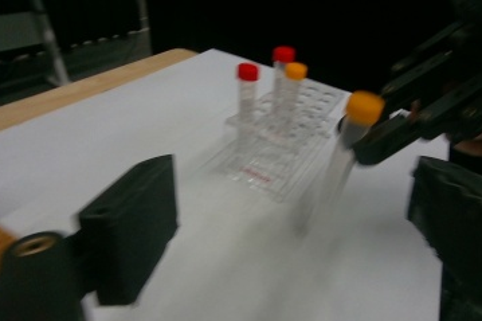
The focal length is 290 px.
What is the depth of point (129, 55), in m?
2.04
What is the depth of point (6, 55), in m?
1.69
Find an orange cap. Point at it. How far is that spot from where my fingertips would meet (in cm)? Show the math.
Where the fingertips would meet: at (292, 178), depth ≈ 11.2 cm
Orange cap: at (365, 104), depth ≈ 17.1 cm
Forward = object depth - fingertip depth = 17.1 - 11.2 = 5.9 cm
Right of the fingertips ≈ 4.9 cm
Down from the fingertips ≈ -4.0 cm
Distance = sqrt(forward^2 + right^2 + down^2) = sqrt(5.9^2 + 4.9^2 + (-4.0)^2) = 8.6 cm
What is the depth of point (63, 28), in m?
1.89
